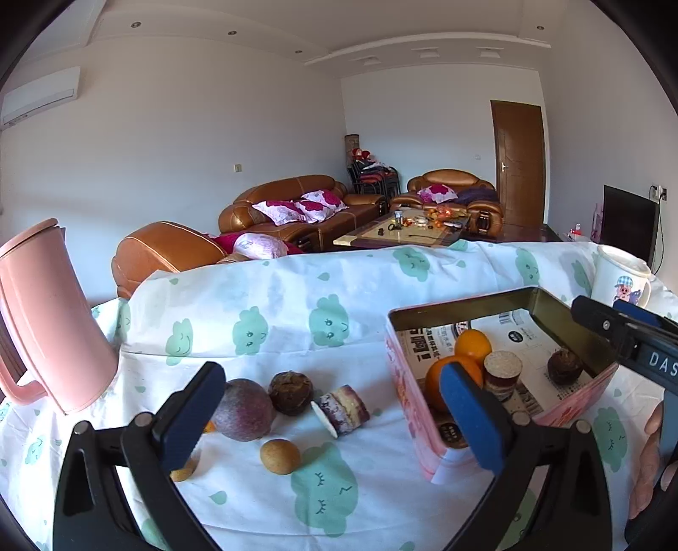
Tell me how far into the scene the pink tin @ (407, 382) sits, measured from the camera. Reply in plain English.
It's 0.17 metres away.

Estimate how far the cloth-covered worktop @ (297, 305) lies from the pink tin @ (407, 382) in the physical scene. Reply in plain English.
Close to 0.17 metres.

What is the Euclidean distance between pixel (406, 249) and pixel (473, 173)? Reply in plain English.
Straight line: 4.20 metres.

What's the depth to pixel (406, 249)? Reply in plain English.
0.33 metres.

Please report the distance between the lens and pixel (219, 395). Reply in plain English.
Depth: 0.09 metres.

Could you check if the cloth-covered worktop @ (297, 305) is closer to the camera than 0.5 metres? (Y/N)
Y.

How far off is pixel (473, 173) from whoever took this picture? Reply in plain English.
Approximately 3.42 metres.

